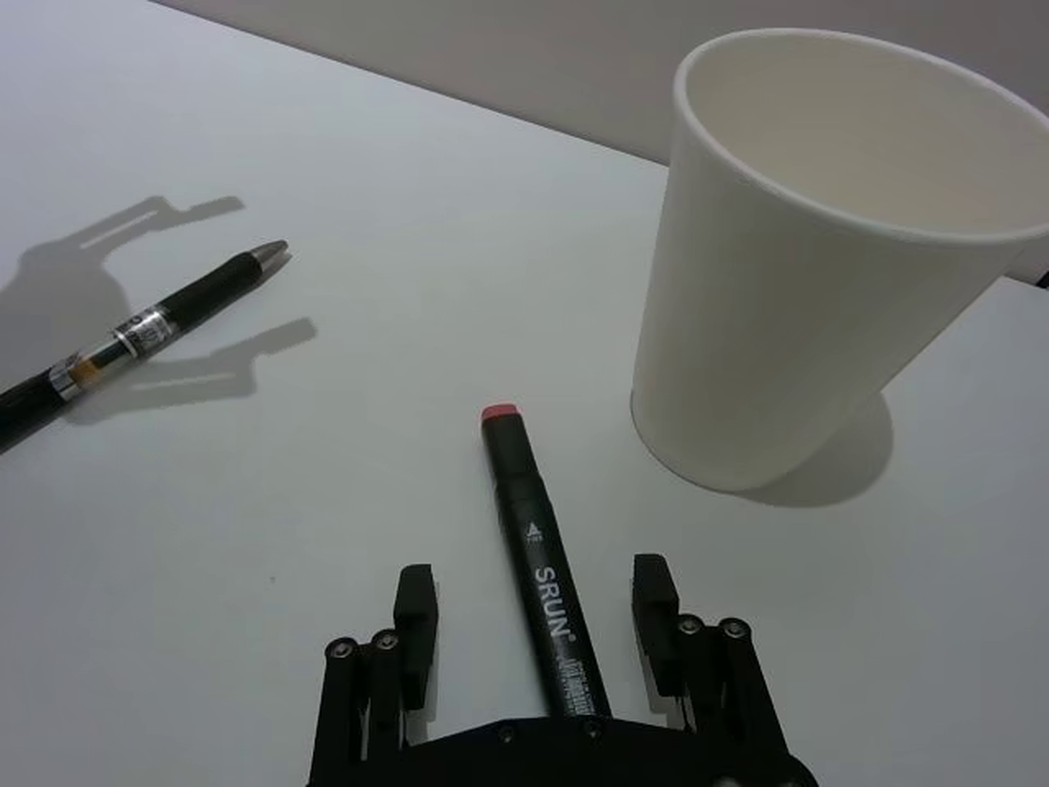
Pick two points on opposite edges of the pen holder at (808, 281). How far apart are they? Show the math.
Real size ≈ 11.0 cm
Opposite edges: (821, 445), (878, 41)
Size in pixels = √((878 - 821)² + (445 - 41)²) = 408 px
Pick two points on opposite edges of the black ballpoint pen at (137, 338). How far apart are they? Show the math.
Real size ≈ 1.4 cm
Opposite edges: (126, 321), (149, 357)
Size in pixels = √((149 - 126)² + (357 - 321)²) = 43 px
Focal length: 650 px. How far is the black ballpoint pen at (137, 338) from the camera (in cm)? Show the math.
Distance = focal length · real size / size in pixels = 650 · 1.4 / 43 = 21.2 cm
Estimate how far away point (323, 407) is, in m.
0.225
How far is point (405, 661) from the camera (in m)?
0.139
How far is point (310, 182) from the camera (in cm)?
30.2
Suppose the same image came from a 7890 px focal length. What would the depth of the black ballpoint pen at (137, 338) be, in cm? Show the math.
Distance = focal length · real size / size in pixels = 7890 · 1.4 / 43 = 256.9 cm
